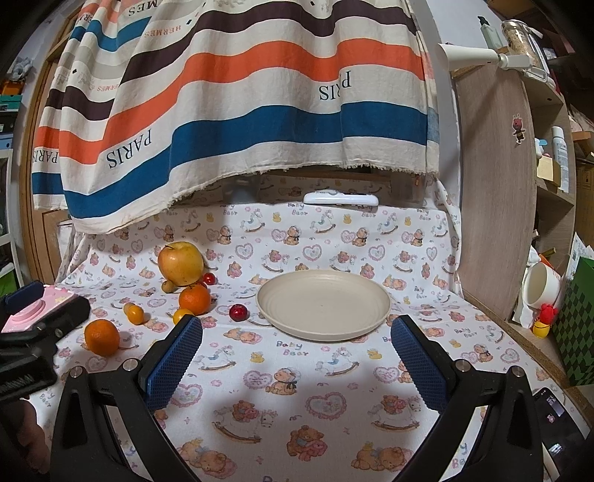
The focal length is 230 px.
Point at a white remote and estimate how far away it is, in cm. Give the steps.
Position in the image: (341, 199)
Edge pixels: (304, 196), (378, 201)
Size in the image = sqrt((378 - 304)^2 + (201 - 196)^2) = 74 px
Physical size: about 14.0 cm
Depth = focal length * physical size / size in the image = 230 * 14.0 / 74 = 43.5 cm
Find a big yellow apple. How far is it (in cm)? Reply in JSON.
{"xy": [180, 262], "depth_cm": 36.7}
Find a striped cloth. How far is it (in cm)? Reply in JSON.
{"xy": [241, 104], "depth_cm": 33.7}
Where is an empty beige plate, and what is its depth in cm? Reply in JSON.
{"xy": [323, 304], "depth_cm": 33.8}
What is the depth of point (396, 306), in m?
0.37
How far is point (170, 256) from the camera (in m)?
0.36
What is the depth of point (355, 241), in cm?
43.5
